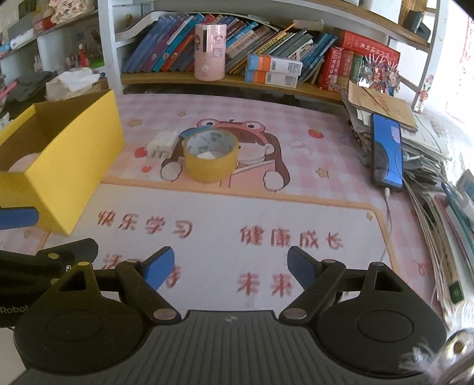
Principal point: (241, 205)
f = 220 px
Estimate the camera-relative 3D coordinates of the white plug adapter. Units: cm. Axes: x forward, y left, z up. (34.9, 11.0, 8.8)
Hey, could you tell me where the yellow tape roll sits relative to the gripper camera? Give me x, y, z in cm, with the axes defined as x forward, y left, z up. (30.2, 2.5, 5.2)
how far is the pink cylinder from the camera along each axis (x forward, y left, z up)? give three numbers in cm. (47.5, 5.1, 37.1)
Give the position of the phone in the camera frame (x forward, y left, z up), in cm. (34.2, -30.8, 9.0)
